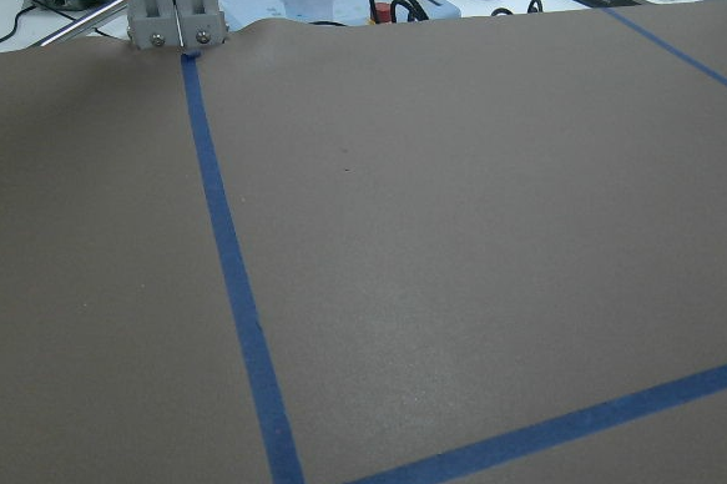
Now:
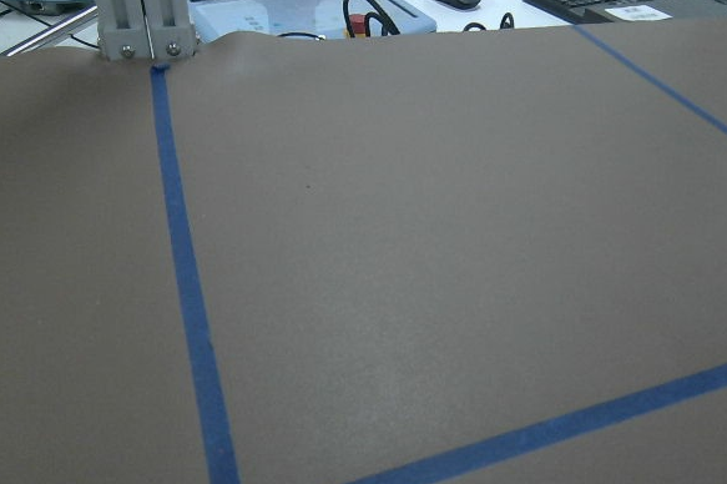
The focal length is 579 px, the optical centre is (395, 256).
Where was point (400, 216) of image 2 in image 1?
[443, 197]
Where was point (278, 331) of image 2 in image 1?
[328, 311]
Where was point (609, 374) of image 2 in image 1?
[671, 353]
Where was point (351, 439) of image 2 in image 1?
[410, 420]
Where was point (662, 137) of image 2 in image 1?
[705, 116]
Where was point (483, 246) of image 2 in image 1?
[530, 226]
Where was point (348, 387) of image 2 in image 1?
[403, 367]
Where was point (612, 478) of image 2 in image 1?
[684, 458]
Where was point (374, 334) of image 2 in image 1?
[426, 315]
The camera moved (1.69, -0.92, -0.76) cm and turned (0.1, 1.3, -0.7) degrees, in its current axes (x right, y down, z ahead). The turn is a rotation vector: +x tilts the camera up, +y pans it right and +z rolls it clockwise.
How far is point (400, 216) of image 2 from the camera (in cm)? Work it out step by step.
In image 1: (443, 197)
Lens distortion: small
Corrected for the turn = (443, 197) rotated by (-0.1, -1.3, 0.7) degrees = (430, 199)
Shift in x = 430 − 400 = 30 px
Pixels from centre = 430 − 395 = 35 px
Depth = (focal length × move right − pixels from centre × move ahead) / shift = (579 × 1.69 − 35 × (-0.76)) / 30 = (978.51 − (-26.6)) / 30 = 1005.11 / 30 = 33.5 cm
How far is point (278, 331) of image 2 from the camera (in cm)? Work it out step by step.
In image 1: (328, 311)
Lens distortion: small
Corrected for the turn = (328, 311) rotated by (-0.1, -1.3, 0.7) degrees = (314, 311)
Shift in x = 314 − 278 = 36 px
Pixels from centre = 314 − 395 = -81 px
Depth = (focal length × move right − pixels from centre × move ahead) / shift = (579 × 1.69 − (-81) × (-0.76)) / 36 = (978.51 − 61.56) / 36 = 916.95 / 36 = 25.5 cm
